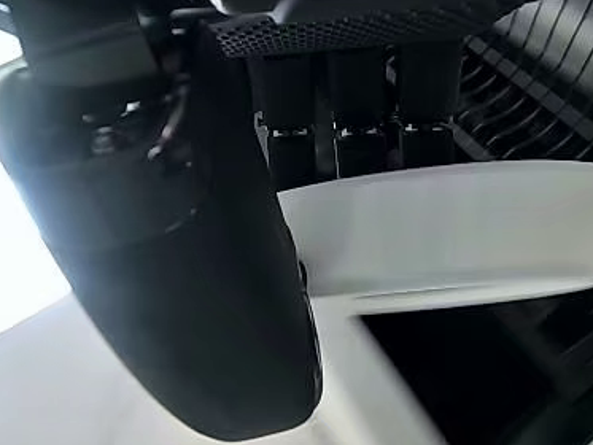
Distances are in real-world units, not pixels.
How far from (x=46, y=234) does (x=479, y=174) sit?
10.5 centimetres

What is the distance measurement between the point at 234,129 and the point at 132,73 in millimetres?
14

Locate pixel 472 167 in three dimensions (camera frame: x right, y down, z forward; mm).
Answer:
(47, -15, 127)

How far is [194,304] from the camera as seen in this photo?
0.204 ft

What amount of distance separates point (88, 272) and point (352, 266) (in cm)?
8.3

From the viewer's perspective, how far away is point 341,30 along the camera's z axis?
0.360 ft

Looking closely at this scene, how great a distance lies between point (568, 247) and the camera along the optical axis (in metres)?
0.135

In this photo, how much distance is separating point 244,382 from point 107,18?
5.2 cm

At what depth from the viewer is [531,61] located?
480mm

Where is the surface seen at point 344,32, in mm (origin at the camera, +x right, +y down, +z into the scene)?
(11, -45, 111)

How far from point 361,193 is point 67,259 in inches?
3.20

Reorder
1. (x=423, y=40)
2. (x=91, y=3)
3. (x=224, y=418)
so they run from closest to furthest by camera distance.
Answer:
(x=91, y=3), (x=224, y=418), (x=423, y=40)

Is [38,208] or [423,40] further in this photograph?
[423,40]

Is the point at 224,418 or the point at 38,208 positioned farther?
the point at 224,418

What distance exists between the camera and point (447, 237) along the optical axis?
0.424 ft

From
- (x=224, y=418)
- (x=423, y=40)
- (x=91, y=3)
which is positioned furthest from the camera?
(x=423, y=40)

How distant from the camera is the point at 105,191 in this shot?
0.169ft

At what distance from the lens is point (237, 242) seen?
61mm

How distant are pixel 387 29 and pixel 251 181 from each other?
0.213 feet

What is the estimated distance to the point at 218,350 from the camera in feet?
0.222

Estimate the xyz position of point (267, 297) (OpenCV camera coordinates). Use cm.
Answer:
(-0.4, 1.0, 6.7)

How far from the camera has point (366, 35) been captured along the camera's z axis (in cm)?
11.2
